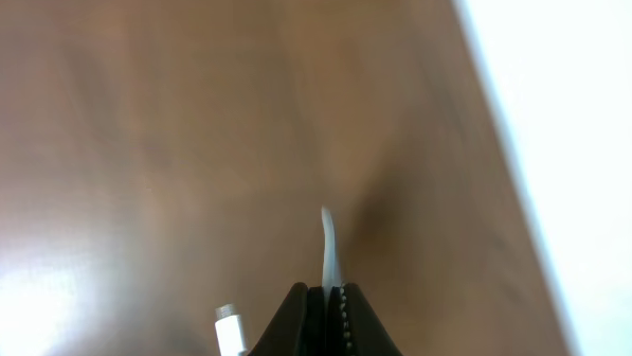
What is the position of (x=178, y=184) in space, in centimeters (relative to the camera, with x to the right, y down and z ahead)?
(-15.5, 0.8, 39.3)

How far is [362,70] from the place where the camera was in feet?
1.66

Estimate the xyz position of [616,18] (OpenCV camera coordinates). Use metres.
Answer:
(0.390, -0.207, 0.432)

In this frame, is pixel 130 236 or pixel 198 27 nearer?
pixel 130 236

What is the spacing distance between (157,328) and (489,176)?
1.659 ft

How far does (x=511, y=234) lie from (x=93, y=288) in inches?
22.21

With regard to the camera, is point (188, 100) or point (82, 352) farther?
point (188, 100)

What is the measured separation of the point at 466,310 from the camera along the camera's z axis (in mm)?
477

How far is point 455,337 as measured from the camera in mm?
463

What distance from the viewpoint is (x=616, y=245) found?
0.47 m

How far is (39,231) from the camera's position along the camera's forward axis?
344mm

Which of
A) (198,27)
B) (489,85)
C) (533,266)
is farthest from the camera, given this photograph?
(489,85)

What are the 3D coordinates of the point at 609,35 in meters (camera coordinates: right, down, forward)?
(0.389, -0.189, 0.442)

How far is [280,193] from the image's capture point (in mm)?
428

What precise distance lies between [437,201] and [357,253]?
0.497 ft

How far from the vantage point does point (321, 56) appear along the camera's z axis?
0.49m

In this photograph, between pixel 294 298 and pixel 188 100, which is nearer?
pixel 294 298

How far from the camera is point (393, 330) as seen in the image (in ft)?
1.43

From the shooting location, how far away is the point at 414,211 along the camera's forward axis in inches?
19.06

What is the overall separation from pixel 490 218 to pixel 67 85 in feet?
1.92

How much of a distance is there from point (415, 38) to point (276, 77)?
250 mm

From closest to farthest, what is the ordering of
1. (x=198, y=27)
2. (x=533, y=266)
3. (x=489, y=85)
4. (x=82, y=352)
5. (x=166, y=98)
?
1. (x=82, y=352)
2. (x=166, y=98)
3. (x=198, y=27)
4. (x=533, y=266)
5. (x=489, y=85)

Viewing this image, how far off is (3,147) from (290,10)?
37.1 cm
